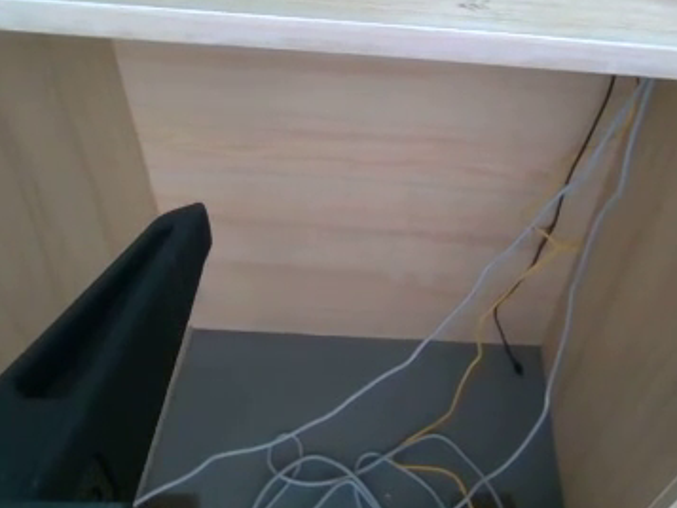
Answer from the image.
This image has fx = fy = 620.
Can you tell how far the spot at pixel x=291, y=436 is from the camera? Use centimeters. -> 116.0 centimeters
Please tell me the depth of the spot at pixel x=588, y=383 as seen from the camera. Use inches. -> 38.7 inches
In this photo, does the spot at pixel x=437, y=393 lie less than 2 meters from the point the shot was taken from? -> Yes
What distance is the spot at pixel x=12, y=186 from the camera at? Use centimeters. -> 68.9 centimeters
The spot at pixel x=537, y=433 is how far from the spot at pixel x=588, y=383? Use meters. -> 0.213 meters
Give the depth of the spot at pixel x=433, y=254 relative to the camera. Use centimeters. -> 111.3 centimeters
